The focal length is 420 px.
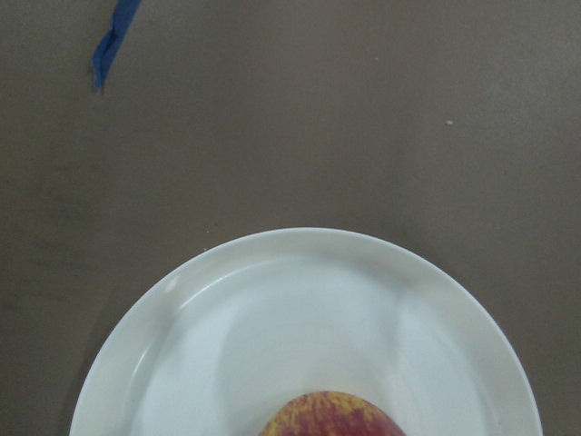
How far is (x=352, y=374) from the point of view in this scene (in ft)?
0.618

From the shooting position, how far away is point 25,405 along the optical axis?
0.185 m

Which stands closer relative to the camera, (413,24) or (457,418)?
(457,418)

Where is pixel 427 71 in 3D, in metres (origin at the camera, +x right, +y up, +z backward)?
(0.067, 0.073, -0.206)

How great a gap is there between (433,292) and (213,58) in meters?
0.150

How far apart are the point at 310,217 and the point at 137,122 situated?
94 mm

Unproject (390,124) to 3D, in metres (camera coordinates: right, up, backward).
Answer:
(0.048, 0.046, -0.203)

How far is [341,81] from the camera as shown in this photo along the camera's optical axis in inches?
8.06

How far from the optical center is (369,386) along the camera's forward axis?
188 millimetres

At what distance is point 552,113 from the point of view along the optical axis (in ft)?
0.676

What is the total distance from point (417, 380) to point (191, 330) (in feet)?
0.338

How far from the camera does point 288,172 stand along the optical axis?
0.199 meters

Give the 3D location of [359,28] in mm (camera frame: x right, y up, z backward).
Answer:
(34, 94, -208)

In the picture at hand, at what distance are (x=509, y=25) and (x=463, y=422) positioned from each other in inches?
7.52

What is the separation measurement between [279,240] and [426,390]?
0.093 meters

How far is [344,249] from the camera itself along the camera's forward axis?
18.7 centimetres

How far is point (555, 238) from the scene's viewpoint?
7.87 inches

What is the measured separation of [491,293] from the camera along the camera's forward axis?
0.196m

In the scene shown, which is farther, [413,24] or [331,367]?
[413,24]

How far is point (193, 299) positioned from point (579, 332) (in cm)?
17.9
